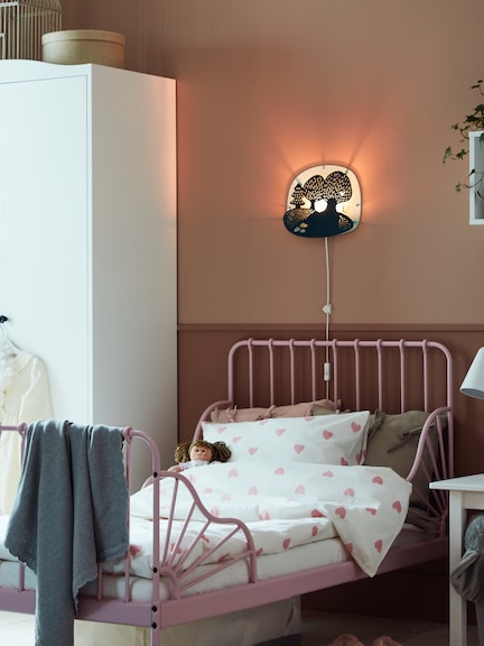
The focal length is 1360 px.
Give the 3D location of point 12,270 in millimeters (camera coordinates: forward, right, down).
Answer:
(5316, -900, -205)

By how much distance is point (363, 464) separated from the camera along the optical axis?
196 inches

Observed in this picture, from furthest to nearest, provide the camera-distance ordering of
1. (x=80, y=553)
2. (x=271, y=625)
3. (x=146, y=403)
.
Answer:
1. (x=146, y=403)
2. (x=271, y=625)
3. (x=80, y=553)

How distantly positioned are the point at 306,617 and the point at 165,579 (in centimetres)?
167

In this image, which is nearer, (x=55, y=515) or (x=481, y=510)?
(x=55, y=515)

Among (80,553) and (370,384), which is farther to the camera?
(370,384)

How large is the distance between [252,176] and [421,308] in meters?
0.91

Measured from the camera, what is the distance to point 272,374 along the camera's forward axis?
543 cm

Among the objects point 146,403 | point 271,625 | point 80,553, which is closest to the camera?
point 80,553

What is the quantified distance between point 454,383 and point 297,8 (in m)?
1.62

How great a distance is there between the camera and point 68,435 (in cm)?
376

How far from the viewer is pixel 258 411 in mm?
5311

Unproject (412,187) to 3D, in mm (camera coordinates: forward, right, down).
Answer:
(5185, 649, -513)

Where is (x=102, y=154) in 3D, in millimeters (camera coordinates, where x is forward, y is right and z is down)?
(5198, -535, -647)

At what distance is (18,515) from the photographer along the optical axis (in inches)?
148

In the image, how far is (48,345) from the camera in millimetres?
5248

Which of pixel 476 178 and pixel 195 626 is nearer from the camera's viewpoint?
pixel 195 626

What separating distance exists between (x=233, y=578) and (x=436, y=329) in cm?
157

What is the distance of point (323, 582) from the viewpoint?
4.29 meters

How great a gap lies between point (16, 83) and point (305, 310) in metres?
1.44

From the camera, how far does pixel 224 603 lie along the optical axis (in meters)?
3.87

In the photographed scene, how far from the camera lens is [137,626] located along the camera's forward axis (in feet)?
12.4

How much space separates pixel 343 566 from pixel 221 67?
2.22 meters
